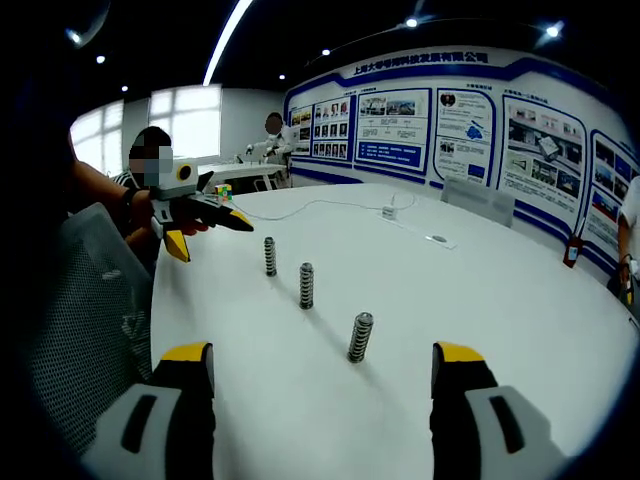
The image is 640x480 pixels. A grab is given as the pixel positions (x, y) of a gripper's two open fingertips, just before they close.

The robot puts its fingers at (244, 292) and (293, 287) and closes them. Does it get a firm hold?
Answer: No

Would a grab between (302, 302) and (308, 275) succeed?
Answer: Yes

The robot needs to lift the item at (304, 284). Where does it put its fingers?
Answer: [[291, 294], [321, 281]]

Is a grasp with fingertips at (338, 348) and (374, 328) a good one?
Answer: Yes

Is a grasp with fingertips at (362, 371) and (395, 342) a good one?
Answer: No

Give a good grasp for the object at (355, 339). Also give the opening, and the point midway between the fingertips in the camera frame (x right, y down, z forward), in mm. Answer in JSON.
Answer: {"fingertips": [[339, 335], [379, 344]], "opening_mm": 38, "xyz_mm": [32, 83, 173]}

